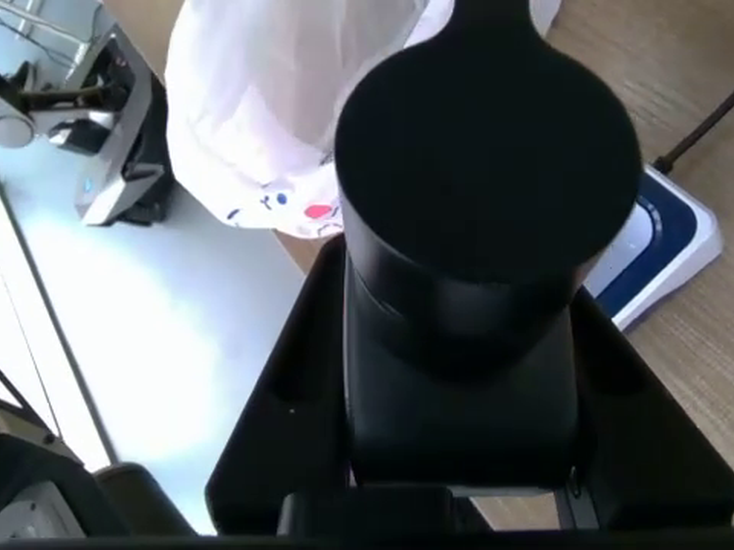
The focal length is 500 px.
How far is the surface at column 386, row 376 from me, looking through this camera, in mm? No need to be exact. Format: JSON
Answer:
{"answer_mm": 78}
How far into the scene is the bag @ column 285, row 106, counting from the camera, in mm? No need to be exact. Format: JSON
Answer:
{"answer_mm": 393}
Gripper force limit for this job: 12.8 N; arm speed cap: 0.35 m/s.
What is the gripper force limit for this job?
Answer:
The gripper force limit is 12.8 N.
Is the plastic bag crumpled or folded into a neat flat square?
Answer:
The plastic bag is crumpled.
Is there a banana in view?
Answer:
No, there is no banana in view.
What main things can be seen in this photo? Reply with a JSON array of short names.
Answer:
["white plastic bag", "black gripper", "blue and white device", "dark cable", "wooden surface", "pale floor"]
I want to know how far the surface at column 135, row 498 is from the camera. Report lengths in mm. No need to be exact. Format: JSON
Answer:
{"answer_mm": 577}
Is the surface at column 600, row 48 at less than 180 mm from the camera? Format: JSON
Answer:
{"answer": false}
